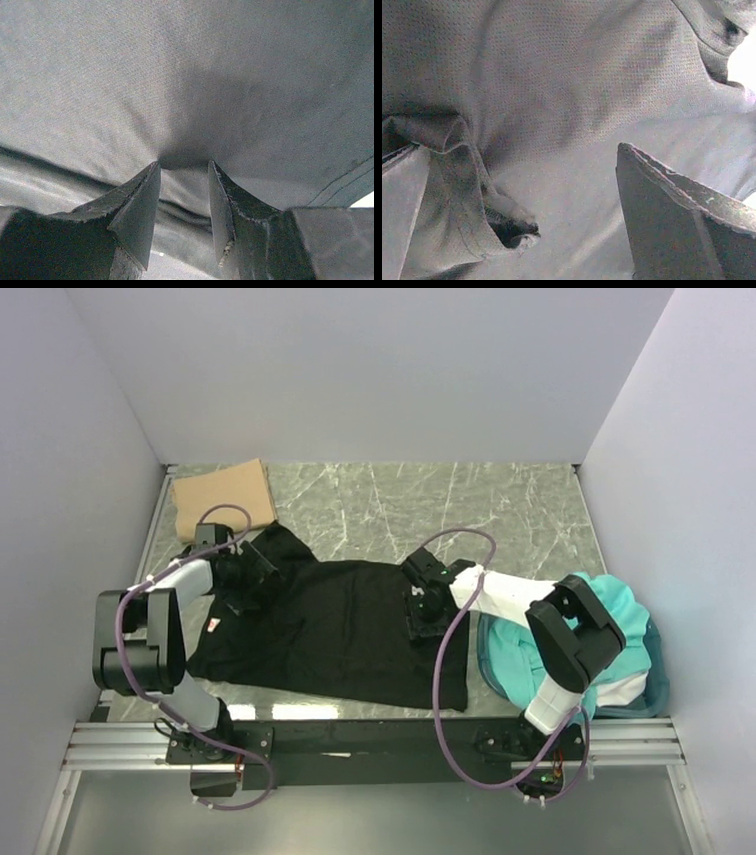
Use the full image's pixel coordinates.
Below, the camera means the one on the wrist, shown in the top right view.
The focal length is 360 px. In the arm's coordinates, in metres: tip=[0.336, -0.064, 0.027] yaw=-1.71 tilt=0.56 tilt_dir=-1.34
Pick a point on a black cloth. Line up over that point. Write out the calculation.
Black cloth: at (470, 178)
Going straight down, the gripper lands at: (497, 120)
Error right in the picture ~ -0.018 m
Error up in the picture ~ -0.022 m
Picture right, in the arm's axes = (cos(yaw), sin(yaw)) = (cos(-1.71), sin(-1.71)) = (-0.139, -0.990)
Picture up, in the arm's axes = (-sin(yaw), cos(yaw)) = (0.990, -0.139)
Move = error right * picture right + error up * picture up = -0.018 * (-0.139, -0.990) + (-0.022) * (0.990, -0.139) = (-0.019, 0.021) m
Target = tip + move = (0.336, -0.064) + (-0.019, 0.021) = (0.317, -0.043) m
Distance to move = sqrt((-0.019)**2 + 0.021**2) = 0.028 m
Lined up before the move (within 0.02 m)? 0.028 >= 0.02, so no
